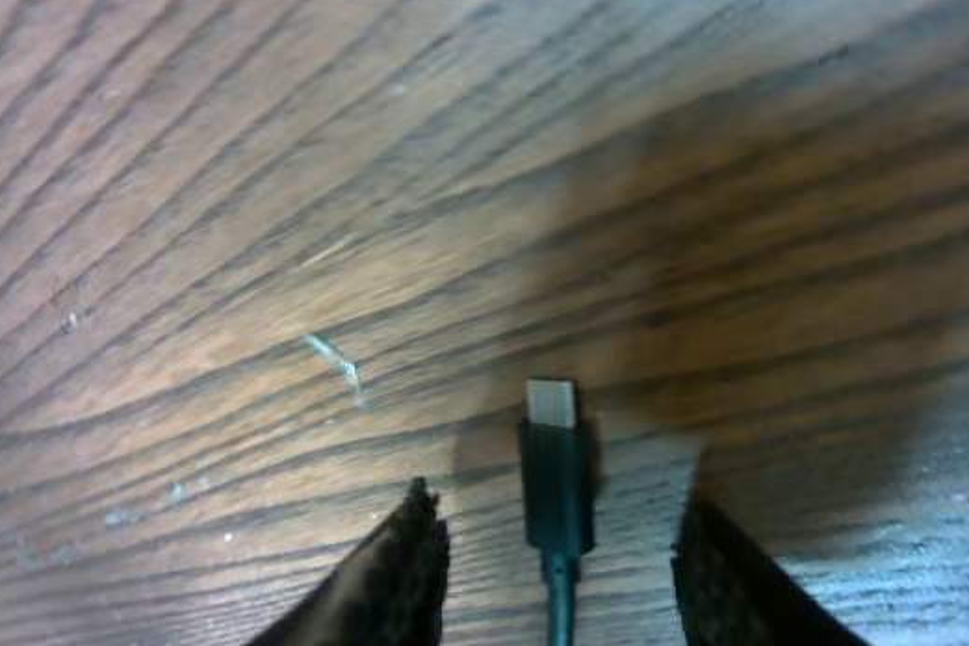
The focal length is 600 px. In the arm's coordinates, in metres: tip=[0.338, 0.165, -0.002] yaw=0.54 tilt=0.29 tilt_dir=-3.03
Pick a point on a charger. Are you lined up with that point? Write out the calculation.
Charger: pixel (552, 465)
Spot straight below the gripper: (574, 530)
Error right in the image ≈ -0.004 m
Error up in the image ≈ 0.011 m
Image right, in the arm's axes = (cos(yaw), sin(yaw)) = (cos(0.54), sin(0.54)) = (0.858, 0.514)
Image up, in the arm's axes = (-sin(yaw), cos(yaw)) = (-0.514, 0.858)
Move = error right · image right + error up · image up = -0.004 · (0.858, 0.514) + 0.011 · (-0.514, 0.858) = (-0.009, 0.007) m
New position = tip + move = (0.338, 0.165) + (-0.009, 0.007) = (0.329, 0.172) m
Length of the move = √((-0.009)² + 0.007²) = 0.011 m
Lined up (within 0.02 m)? 0.011 < 0.02, so yes
